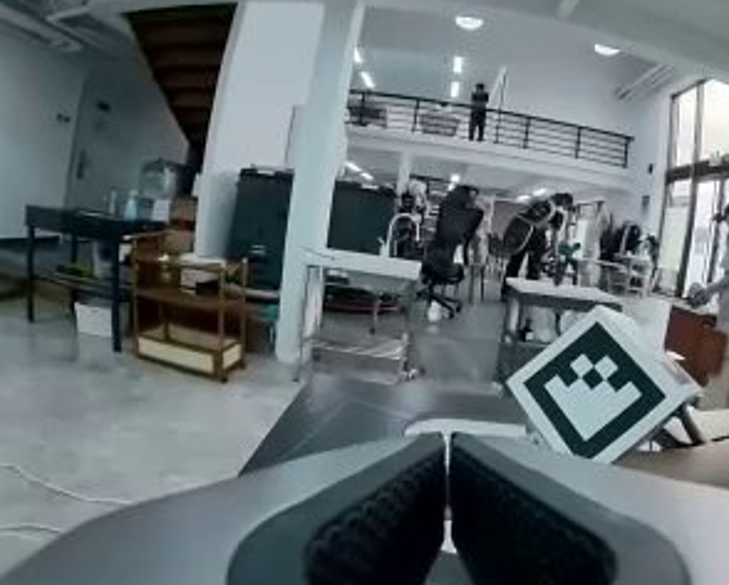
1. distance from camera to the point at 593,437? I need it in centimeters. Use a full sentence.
The point at 593,437 sits 15.6 centimeters from the camera.
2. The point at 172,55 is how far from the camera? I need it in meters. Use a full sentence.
From where the picture was taken, the point at 172,55 is about 3.342 meters away.
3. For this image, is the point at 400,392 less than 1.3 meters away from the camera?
yep
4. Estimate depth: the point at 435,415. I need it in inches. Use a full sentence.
The point at 435,415 lies at roughly 25.0 inches from the camera.
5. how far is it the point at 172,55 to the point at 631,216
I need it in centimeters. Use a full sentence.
A straight line from the point at 172,55 to the point at 631,216 would be 580.7 centimeters long.
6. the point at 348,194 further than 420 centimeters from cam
nope
